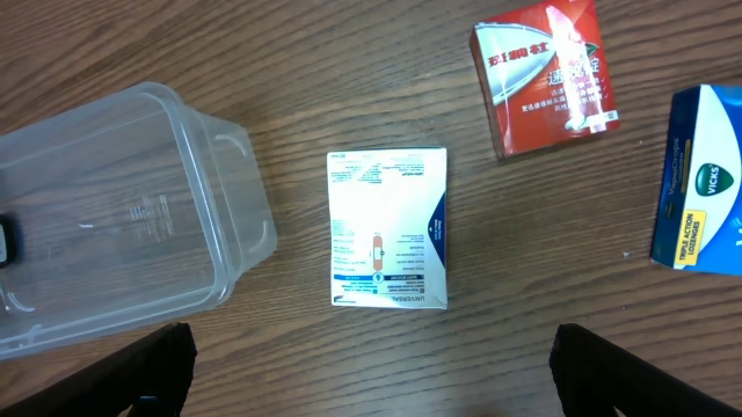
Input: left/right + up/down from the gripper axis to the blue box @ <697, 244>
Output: Move the gripper 20.1 centimeters right and 4.5 centimeters down.
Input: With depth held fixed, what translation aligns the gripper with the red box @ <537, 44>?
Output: Translate 10.4 centimeters right and 6.7 centimeters up.
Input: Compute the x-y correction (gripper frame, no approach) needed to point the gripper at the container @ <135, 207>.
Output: Move 20.6 centimeters left and 6.6 centimeters down.
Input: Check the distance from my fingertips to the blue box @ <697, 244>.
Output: Around 24.2 centimeters to the blue box @ <697, 244>.
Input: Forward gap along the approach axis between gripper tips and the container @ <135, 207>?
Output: Close to 22.6 centimeters.
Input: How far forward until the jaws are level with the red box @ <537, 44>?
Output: The red box @ <537, 44> is 18.2 centimeters ahead.
